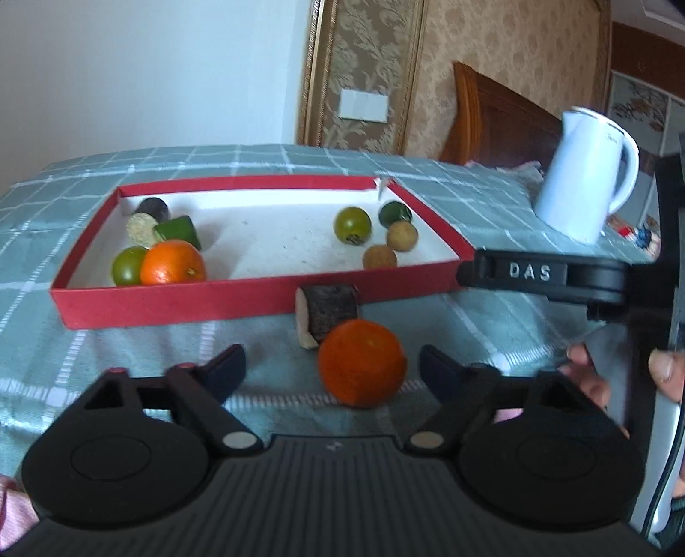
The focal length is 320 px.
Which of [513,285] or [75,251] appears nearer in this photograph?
[513,285]

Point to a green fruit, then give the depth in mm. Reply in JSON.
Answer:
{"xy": [127, 265], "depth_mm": 173}

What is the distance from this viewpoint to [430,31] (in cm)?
87.1

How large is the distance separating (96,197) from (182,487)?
1.418 feet

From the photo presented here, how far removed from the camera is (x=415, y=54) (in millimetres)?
854

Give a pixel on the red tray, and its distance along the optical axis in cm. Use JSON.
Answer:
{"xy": [171, 299], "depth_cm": 16.6}

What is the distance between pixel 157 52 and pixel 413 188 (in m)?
0.737

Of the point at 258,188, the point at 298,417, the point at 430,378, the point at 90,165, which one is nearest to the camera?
the point at 430,378

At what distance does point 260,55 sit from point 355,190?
65.8cm

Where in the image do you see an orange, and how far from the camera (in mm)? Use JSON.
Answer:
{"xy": [361, 363], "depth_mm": 138}

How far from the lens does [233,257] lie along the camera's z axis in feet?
0.820

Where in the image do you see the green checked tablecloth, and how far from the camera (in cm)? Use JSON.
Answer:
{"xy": [128, 355], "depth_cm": 15.2}

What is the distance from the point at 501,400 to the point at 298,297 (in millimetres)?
121

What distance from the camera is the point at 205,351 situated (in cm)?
16.8

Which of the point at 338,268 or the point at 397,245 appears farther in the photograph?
the point at 397,245

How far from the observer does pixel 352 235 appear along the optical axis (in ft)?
0.921

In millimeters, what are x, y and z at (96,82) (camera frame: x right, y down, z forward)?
(-617, -489, 546)

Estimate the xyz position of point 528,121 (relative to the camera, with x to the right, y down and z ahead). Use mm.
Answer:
(980, -751, 1265)

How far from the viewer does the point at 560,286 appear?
0.399ft

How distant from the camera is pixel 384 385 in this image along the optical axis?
0.138 metres

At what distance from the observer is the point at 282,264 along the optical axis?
0.251 metres
